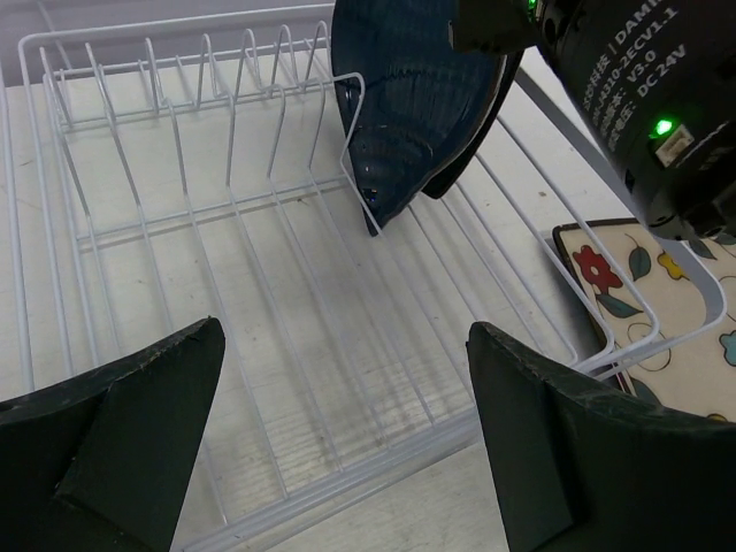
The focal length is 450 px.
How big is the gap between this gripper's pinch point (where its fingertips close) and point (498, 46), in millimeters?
128

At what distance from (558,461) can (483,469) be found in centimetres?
20.9

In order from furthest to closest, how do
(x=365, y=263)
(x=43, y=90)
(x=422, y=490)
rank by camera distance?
(x=43, y=90), (x=365, y=263), (x=422, y=490)

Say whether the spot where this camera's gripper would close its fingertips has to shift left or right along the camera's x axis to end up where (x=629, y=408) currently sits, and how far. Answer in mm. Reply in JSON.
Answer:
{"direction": "right", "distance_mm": 51}

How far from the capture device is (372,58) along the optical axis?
27.7 centimetres

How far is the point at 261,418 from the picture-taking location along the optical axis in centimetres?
25.9

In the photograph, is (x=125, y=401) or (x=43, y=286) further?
(x=43, y=286)

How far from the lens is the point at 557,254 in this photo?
0.355 m

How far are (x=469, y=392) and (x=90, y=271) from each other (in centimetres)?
25.6

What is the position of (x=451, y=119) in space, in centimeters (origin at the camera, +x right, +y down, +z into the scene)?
(4.6, -8.0, 22.5)

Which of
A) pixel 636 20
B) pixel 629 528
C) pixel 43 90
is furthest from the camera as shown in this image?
pixel 43 90

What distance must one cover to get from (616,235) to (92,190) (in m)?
0.397

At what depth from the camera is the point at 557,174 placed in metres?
0.402

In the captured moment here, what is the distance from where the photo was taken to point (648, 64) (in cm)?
8.6

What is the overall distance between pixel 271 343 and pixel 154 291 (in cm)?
8.3

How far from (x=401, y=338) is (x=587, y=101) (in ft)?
0.707

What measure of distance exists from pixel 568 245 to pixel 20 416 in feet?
1.142

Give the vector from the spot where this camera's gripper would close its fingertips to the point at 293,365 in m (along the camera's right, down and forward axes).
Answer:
(-0.035, 0.036, 0.131)

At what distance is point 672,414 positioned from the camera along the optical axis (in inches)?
2.87

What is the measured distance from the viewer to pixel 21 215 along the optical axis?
0.979 ft

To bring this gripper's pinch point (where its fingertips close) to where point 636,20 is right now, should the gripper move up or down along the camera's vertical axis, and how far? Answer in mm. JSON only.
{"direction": "up", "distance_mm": 68}

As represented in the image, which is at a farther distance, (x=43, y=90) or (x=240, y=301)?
(x=43, y=90)

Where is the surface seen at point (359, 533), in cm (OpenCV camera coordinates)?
(0.0, 13.7, 24.3)

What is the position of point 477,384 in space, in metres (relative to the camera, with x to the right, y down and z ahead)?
(0.036, 0.032, 0.136)

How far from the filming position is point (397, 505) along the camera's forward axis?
25.2 centimetres

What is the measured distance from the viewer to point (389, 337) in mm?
300

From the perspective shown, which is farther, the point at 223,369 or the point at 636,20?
the point at 223,369
